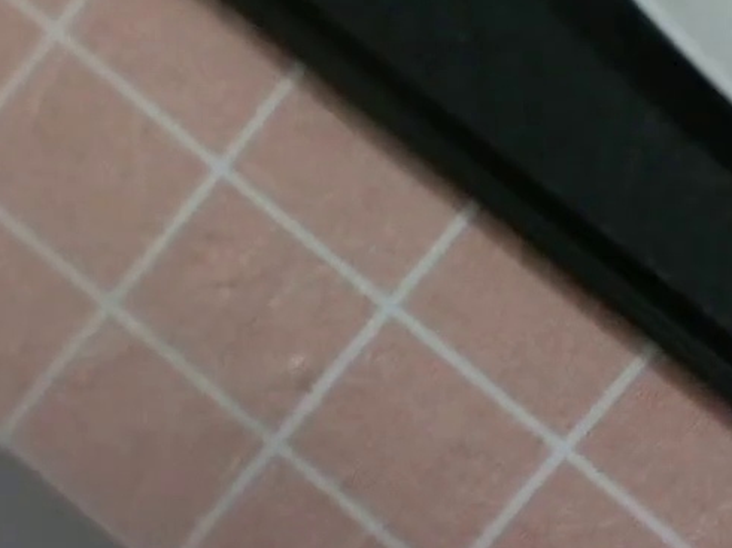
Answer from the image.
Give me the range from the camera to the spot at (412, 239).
roughly 28.8cm
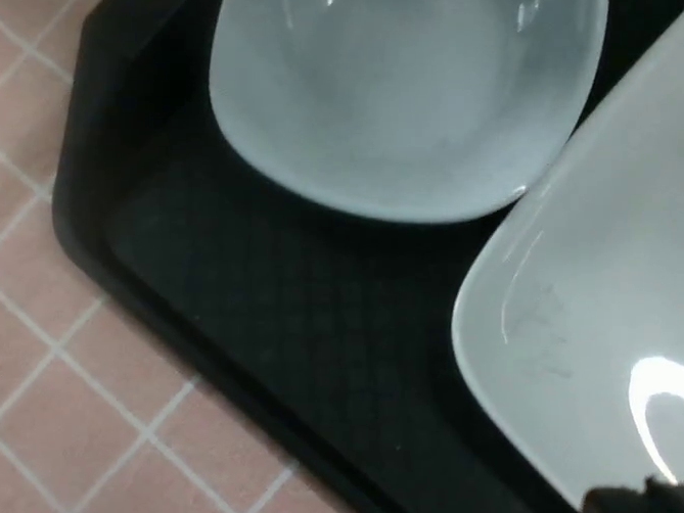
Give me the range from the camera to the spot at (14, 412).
roughly 33.2cm
